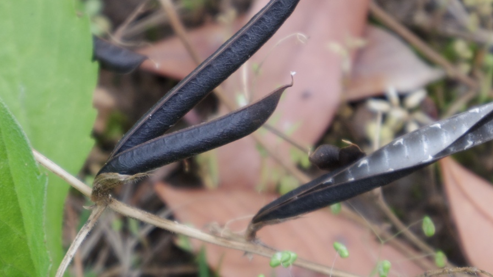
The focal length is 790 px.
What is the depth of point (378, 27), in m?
0.182
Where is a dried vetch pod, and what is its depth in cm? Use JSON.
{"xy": [203, 82], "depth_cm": 11.5}
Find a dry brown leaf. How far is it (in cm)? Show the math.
Location: (358, 86)
Edges: (140, 49), (442, 72)
Span in pixels = sqrt((442 - 140)^2 + (72 - 49)^2) = 303 px
Real span ≈ 6.7 cm
Distance from the camera = focal length * real span / span in pixels = 790 * 6.7 / 303 = 17.5 cm
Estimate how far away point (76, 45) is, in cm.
14.1
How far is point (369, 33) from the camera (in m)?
0.180
